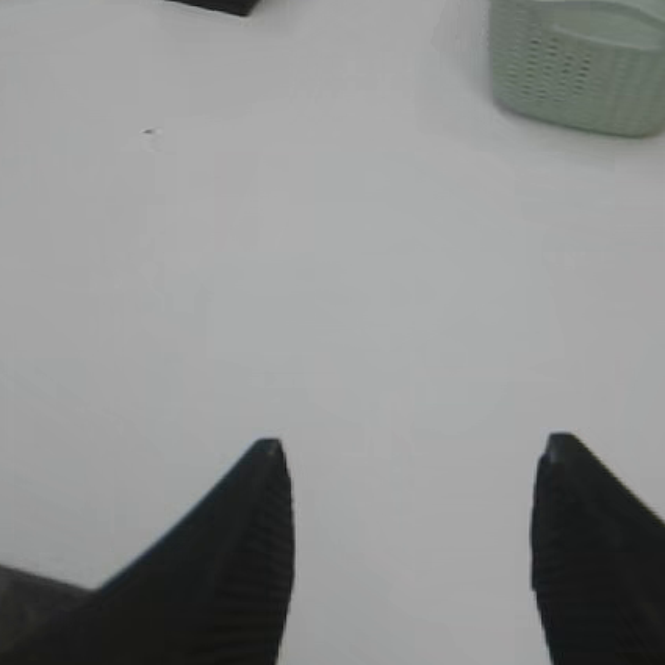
Relative to where the hand is now, is the basket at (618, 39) left or right?
right

you need to point at the basket - up or down in your camera picture?
up

Robot self-check: advance 500 mm in gripper direction; still short of the basket? Answer yes or no.
no

